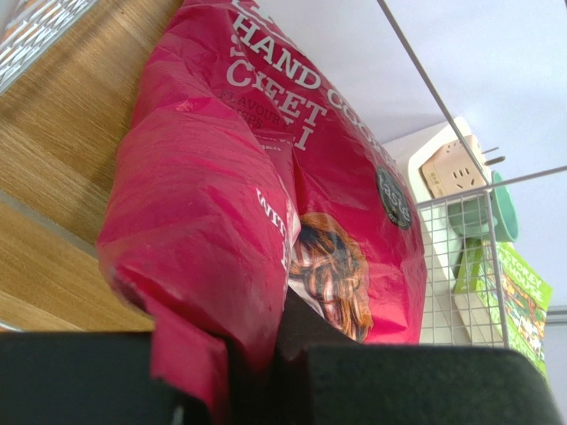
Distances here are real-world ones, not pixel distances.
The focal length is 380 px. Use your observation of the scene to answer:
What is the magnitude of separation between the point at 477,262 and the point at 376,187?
0.342 meters

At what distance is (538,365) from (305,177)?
1.376 feet

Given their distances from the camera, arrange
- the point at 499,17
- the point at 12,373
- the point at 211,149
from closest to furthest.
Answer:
the point at 12,373 < the point at 211,149 < the point at 499,17

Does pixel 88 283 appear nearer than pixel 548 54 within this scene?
Yes

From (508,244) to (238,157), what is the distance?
54.0cm

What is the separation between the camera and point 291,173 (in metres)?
0.152

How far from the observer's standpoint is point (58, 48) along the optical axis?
0.148 metres

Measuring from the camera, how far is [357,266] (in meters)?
0.152

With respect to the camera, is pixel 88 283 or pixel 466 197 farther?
pixel 466 197

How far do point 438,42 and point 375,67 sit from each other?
7.6 centimetres

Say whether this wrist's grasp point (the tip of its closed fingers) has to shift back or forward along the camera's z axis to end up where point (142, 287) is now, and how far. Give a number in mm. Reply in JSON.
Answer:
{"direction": "back", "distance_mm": 85}

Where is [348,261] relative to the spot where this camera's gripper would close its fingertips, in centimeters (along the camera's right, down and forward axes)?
(3.7, -0.1, 0.3)

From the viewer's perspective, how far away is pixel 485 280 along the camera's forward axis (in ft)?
1.389

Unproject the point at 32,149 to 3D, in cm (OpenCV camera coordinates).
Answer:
(-9.0, -2.3, 13.0)

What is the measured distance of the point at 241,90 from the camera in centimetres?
15.4

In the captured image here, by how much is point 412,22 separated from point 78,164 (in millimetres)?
427

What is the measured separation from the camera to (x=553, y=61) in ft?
1.490

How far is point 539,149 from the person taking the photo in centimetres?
54.3

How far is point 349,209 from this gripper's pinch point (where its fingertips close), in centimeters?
4.5

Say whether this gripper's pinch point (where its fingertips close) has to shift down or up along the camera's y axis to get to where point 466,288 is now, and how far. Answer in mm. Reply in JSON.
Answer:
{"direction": "down", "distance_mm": 59}

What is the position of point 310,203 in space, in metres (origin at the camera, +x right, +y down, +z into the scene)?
(0.010, -0.004, 0.154)

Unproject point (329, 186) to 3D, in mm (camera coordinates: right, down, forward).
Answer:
(18, -11, 159)

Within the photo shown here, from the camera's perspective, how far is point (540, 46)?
445 millimetres

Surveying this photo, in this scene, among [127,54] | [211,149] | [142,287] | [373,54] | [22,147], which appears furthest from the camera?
[373,54]

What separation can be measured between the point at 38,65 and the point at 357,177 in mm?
133

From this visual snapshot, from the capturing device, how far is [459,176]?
436 millimetres

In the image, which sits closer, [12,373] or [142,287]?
[12,373]
